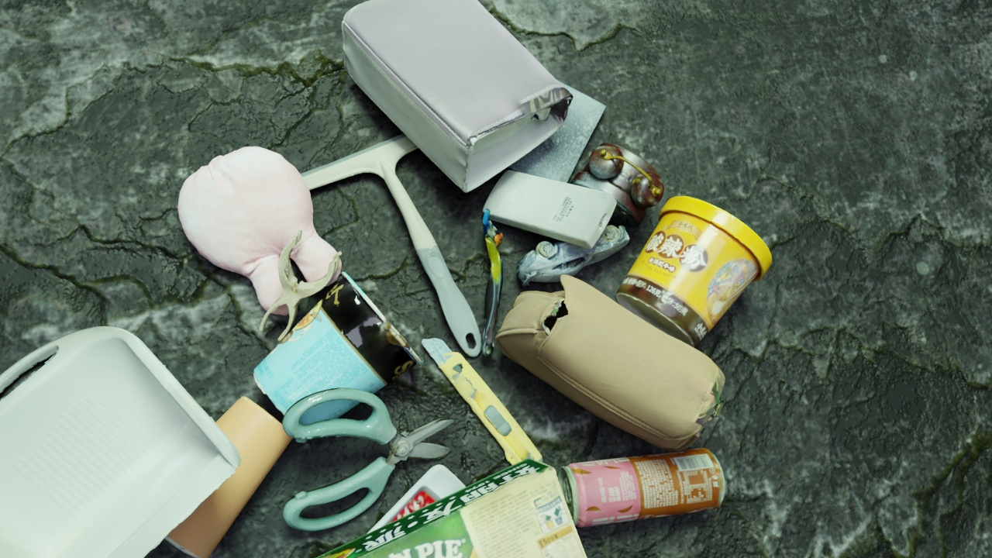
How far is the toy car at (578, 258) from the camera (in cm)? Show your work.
Edges: (518, 267), (629, 239)
True size across the view: about 11.6 cm
Size in pixels = sqrt((629 - 518)^2 + (267 - 239)^2) = 114 px
Focal length: about 710 px
Depth = focal length * true size / size in pixels = 710 * 11.6 / 114 = 72.2 cm
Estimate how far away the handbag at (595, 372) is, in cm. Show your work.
Edges: (514, 301), (711, 420)
True size across the view: about 21.0 cm
Size in pixels = sqrt((711 - 514)^2 + (420 - 301)^2) = 230 px
Depth = focal length * true size / size in pixels = 710 * 21.0 / 230 = 64.8 cm
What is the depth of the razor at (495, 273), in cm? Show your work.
Edges: (489, 210), (488, 356)
True size across the view: about 14.3 cm
Size in pixels = sqrt((489 - 488)^2 + (356 - 210)^2) = 146 px
Depth = focal length * true size / size in pixels = 710 * 14.3 / 146 = 69.5 cm
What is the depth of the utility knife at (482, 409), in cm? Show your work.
Edges: (435, 337), (526, 459)
True size across the view: about 14.7 cm
Size in pixels = sqrt((526 - 435)^2 + (459 - 337)^2) = 152 px
Depth = focal length * true size / size in pixels = 710 * 14.7 / 152 = 68.7 cm
